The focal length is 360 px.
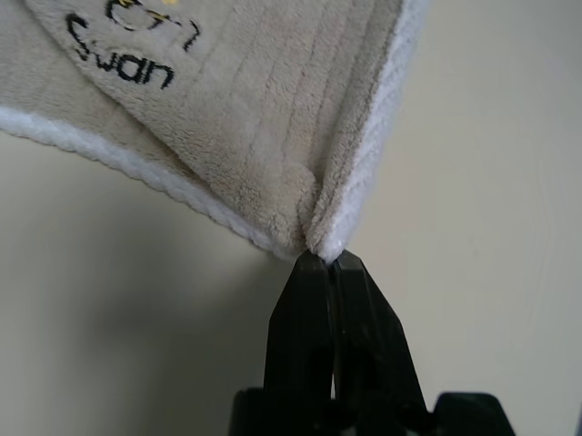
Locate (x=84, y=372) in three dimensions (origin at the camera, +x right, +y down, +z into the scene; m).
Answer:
(-0.076, 0.055, 0.132)

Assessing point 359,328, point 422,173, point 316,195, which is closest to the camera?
point 359,328

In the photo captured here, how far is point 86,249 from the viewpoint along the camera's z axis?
0.137m

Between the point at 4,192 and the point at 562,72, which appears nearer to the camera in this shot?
the point at 4,192

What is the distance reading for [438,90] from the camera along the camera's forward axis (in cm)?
17.4

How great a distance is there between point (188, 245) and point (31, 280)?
0.191 feet

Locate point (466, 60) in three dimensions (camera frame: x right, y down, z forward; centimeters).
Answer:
(8.9, -8.3, 17.9)

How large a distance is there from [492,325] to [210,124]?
0.497 feet

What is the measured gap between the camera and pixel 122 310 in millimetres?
137

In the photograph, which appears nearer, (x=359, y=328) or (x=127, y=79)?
(x=359, y=328)

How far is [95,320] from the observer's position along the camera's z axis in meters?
0.135

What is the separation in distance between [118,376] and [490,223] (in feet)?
0.571

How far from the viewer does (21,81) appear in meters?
0.126

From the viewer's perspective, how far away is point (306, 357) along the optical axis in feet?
0.235

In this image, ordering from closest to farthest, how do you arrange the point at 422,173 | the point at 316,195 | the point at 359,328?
the point at 359,328, the point at 316,195, the point at 422,173

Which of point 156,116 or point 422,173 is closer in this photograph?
point 156,116

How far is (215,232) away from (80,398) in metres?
0.078

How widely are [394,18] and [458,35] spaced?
2.41 inches

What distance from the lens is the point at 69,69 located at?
13.0cm

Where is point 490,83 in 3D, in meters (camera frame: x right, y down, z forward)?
(0.102, -0.072, 0.180)

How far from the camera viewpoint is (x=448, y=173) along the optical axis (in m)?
0.170

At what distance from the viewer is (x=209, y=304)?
143mm

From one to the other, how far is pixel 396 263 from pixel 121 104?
12.8 cm
